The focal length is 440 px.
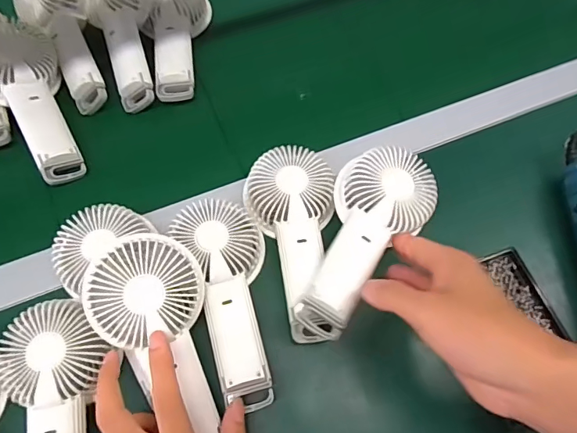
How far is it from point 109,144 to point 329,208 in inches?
9.64

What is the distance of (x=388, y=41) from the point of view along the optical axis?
0.899m

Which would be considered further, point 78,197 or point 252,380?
point 78,197

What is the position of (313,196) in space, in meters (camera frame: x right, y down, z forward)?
(0.022, -0.018, 0.401)

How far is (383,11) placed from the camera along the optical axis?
2.832ft

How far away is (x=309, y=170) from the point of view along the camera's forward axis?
408 millimetres

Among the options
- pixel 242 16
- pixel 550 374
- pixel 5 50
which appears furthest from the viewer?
pixel 242 16

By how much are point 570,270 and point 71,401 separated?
455mm

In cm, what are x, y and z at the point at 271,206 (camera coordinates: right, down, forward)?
(-1.5, -0.9, 40.1)

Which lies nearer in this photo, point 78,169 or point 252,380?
point 252,380

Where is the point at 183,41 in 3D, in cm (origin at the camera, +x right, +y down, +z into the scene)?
(-11.7, -19.5, 49.2)

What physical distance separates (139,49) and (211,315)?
0.299 m

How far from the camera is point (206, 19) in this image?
54.4cm

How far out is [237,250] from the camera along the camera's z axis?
0.379 m

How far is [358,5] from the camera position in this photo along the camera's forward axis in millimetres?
851

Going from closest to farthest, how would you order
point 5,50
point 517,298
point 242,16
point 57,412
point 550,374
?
1. point 550,374
2. point 57,412
3. point 517,298
4. point 5,50
5. point 242,16

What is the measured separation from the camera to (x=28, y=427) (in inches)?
12.58

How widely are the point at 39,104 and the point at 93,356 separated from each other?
0.834 ft

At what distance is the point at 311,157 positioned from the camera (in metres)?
0.417

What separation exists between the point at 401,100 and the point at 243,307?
28.77 inches

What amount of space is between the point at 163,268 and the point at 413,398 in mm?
248

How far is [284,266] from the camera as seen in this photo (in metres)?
0.390

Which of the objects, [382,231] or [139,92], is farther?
[139,92]
